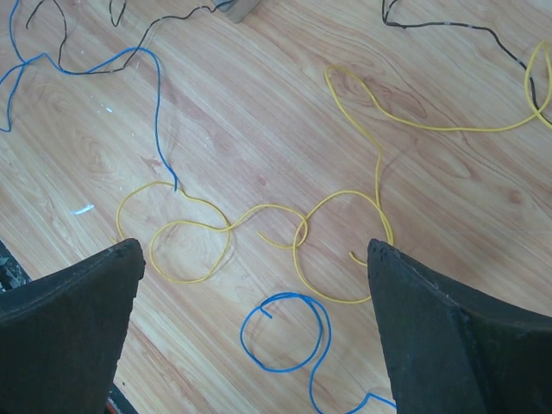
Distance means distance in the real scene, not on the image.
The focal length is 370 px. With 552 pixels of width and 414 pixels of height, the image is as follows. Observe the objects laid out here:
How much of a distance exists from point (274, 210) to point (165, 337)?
16.5 cm

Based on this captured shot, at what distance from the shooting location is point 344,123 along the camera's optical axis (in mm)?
285

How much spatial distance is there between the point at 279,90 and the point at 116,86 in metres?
0.17

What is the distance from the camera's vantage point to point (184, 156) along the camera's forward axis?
332mm

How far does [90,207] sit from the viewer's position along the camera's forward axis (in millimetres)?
371

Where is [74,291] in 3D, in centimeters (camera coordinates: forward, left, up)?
(9.6, 5.3, -2.2)

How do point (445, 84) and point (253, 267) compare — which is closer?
point (445, 84)

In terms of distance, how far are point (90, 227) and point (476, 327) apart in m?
0.38

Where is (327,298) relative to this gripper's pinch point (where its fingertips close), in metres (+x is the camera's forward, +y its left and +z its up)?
(0.143, -0.050, -0.055)

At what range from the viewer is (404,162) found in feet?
0.89

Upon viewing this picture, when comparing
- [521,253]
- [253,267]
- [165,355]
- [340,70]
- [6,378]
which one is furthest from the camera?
[165,355]

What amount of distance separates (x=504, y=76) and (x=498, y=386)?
0.25 meters

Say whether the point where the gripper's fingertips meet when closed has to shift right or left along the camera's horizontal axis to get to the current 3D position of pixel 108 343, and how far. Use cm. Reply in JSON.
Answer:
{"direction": "left", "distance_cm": 4.4}

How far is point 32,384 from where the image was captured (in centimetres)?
8.0

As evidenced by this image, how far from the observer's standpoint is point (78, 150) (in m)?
0.37

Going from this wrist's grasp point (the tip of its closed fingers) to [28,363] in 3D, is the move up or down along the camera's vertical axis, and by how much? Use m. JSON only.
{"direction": "down", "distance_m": 0.017}

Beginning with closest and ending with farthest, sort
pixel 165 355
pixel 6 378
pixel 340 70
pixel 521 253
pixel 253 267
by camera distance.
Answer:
pixel 6 378 < pixel 521 253 < pixel 340 70 < pixel 253 267 < pixel 165 355

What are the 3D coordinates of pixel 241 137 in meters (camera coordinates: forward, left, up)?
(0.314, 0.030, 0.059)

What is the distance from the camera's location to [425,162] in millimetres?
268

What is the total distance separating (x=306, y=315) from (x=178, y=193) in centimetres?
15.6

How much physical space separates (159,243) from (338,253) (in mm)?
168

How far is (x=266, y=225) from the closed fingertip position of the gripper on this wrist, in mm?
160

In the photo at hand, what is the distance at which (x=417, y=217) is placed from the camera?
0.27 m

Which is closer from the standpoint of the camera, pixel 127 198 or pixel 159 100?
pixel 159 100

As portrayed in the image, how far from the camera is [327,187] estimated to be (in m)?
0.29

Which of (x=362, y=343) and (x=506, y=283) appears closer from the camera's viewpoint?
(x=506, y=283)

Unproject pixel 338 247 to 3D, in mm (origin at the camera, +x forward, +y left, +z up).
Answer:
(291, -49, -31)
